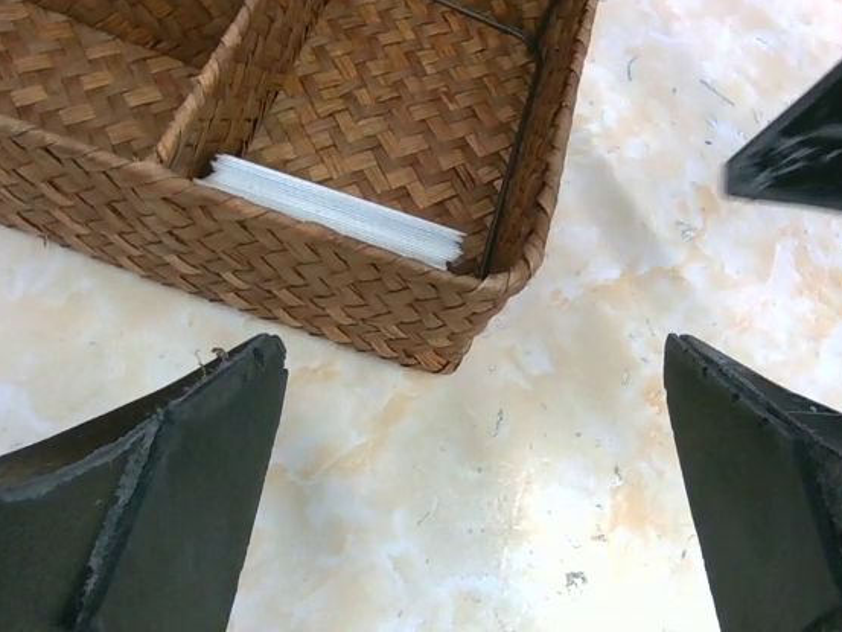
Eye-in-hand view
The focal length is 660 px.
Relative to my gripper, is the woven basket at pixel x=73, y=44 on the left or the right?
left
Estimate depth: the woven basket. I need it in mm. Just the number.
260
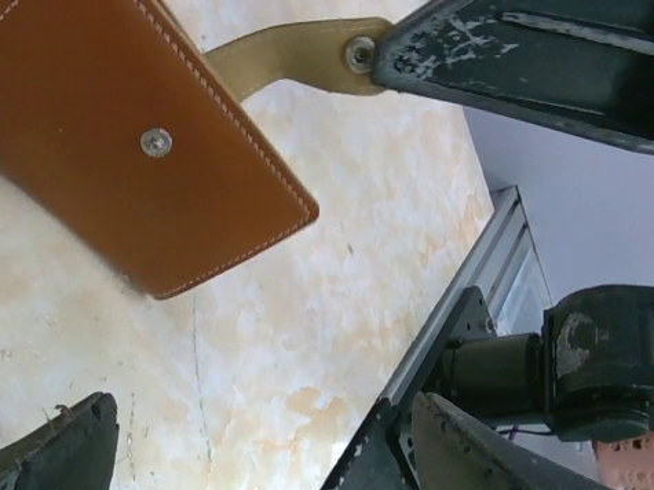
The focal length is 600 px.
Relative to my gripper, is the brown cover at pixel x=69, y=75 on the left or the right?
left
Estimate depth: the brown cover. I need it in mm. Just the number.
168
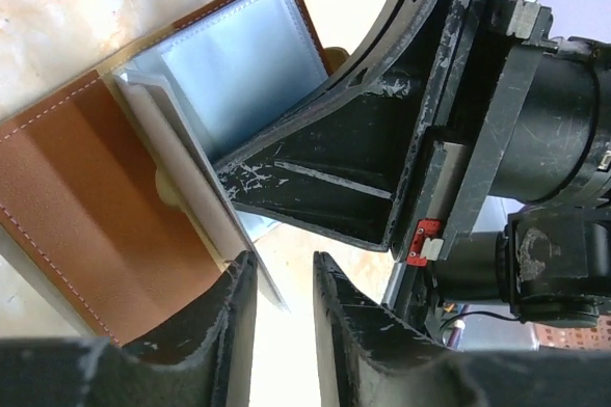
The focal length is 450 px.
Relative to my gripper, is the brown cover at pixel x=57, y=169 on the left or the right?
left
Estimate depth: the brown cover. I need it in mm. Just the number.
147
